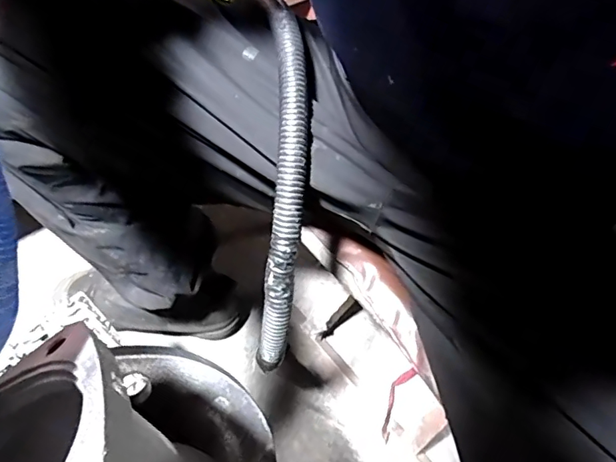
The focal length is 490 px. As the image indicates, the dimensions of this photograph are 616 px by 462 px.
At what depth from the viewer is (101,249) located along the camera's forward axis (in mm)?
449

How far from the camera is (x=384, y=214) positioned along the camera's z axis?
1.087 feet

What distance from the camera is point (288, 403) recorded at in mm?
602

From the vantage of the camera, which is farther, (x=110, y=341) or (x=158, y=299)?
(x=158, y=299)

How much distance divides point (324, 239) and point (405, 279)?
104mm

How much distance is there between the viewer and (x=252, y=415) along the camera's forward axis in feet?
0.960

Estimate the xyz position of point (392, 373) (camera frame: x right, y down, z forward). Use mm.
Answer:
(107, 181, 650)

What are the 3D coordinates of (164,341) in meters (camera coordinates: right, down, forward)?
(-0.179, 0.136, 0.621)

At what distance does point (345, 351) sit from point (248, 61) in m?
0.419

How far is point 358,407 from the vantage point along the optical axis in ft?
2.006

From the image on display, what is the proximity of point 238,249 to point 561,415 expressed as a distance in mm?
509

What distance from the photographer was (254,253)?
0.696 metres

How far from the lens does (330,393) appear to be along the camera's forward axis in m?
0.598

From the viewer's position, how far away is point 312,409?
59.7 cm

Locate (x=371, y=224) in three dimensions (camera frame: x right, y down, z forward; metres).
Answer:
(0.044, -0.005, 0.350)

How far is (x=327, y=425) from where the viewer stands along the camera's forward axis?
588 mm

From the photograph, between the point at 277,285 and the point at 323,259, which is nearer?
the point at 277,285

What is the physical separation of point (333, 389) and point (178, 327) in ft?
0.661

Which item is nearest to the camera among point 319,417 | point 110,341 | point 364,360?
point 110,341

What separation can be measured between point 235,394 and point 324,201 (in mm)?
153

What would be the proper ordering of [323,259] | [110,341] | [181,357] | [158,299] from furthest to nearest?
[158,299], [323,259], [110,341], [181,357]

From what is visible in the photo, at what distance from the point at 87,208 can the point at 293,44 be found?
0.786 feet

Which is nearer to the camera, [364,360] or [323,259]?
[323,259]
